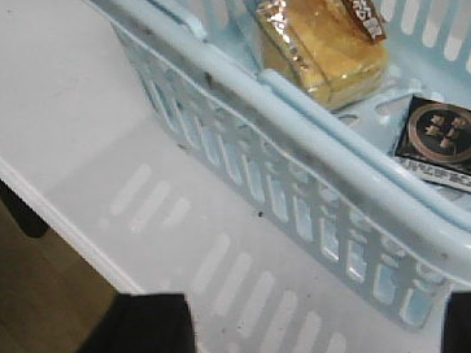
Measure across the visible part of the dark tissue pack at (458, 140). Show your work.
True size: about 5.3 cm
Opposite edges: (447, 185), (467, 110)
Size in pixels = sqrt((467 - 447)^2 + (185 - 110)^2) = 78 px
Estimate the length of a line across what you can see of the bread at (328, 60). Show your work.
True size: about 8.9 cm
Opposite edges: (273, 0), (362, 96)
Size in pixels = sqrt((362 - 273)^2 + (96 - 0)^2) = 131 px
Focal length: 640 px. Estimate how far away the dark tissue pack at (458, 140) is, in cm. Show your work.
Distance = focal length * true size / size in pixels = 640 * 5.3 / 78 = 43.5 cm
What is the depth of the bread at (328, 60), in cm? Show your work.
Distance = focal length * true size / size in pixels = 640 * 8.9 / 131 = 43.5 cm
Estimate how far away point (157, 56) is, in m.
0.262
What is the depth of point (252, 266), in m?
0.397
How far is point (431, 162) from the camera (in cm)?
40.1
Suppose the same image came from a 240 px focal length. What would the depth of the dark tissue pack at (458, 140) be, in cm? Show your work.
Distance = focal length * true size / size in pixels = 240 * 5.3 / 78 = 16.3 cm
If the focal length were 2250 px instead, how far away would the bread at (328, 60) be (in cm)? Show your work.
Distance = focal length * true size / size in pixels = 2250 * 8.9 / 131 = 152.9 cm
